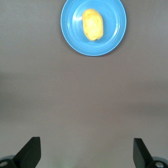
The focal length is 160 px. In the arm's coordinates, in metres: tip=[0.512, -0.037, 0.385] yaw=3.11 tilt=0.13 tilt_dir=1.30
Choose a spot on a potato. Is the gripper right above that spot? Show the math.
Potato: pixel (93, 24)
Spot straight below the gripper: (97, 74)
Offset right in the picture: about -0.010 m
Offset up in the picture: about 0.156 m
Picture right, in the arm's axes = (cos(yaw), sin(yaw)) = (cos(3.11), sin(3.11)) = (-1.000, 0.032)
Picture up, in the arm's axes = (-sin(yaw), cos(yaw)) = (-0.032, -1.000)
Move = offset right * picture right + offset up * picture up = -0.010 * (-1.000, 0.032) + 0.156 * (-0.032, -1.000) = (0.005, -0.156) m
New position = tip + move = (0.512, -0.037) + (0.005, -0.156) = (0.517, -0.193) m
Length of the move = sqrt(0.005^2 + (-0.156)^2) = 0.156 m
Lined up (within 0.02 m)? 0.156 >= 0.02, so no
